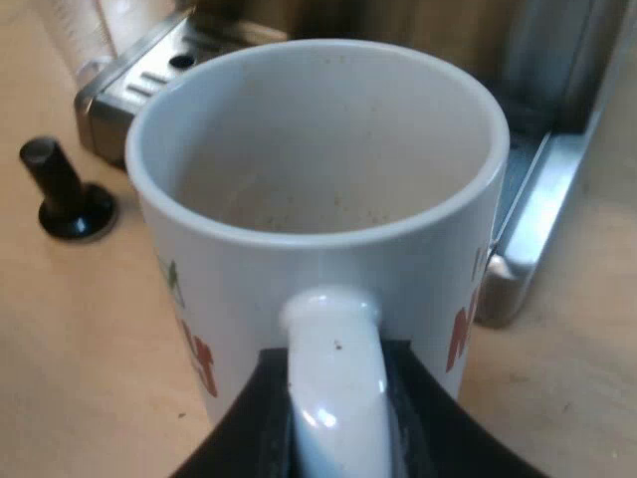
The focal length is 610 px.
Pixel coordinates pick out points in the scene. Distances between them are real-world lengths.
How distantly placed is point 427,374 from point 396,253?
0.024 m

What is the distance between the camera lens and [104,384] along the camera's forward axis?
1.154ft

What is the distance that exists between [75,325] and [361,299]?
0.313m

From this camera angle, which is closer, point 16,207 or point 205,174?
point 205,174

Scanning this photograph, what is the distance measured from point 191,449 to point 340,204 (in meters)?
0.203

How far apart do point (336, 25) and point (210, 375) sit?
1.060 ft

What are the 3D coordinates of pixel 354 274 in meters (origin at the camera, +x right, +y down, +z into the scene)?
(0.005, 0.004, 0.109)

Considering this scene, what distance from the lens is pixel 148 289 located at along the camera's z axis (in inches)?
15.34

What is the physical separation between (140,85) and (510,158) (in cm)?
25.3

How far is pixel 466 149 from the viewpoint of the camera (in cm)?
14.3

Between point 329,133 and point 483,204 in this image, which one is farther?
point 329,133

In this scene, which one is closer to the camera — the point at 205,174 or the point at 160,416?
the point at 205,174

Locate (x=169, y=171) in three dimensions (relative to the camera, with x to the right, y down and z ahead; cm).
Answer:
(-3.7, -1.8, 14.3)

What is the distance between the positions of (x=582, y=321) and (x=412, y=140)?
254 millimetres

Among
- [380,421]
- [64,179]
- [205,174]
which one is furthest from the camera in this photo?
[64,179]

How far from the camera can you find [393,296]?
11.6 centimetres

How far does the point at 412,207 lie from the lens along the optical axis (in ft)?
0.560

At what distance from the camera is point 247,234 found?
10.7 centimetres

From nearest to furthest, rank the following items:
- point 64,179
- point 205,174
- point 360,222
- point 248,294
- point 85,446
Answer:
point 248,294 → point 205,174 → point 360,222 → point 85,446 → point 64,179

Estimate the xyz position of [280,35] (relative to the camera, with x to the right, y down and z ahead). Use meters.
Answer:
(-0.034, -0.154, 0.439)

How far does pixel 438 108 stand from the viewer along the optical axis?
0.498 feet

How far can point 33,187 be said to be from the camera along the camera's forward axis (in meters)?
0.446

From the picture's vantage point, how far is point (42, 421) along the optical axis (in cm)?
34.0
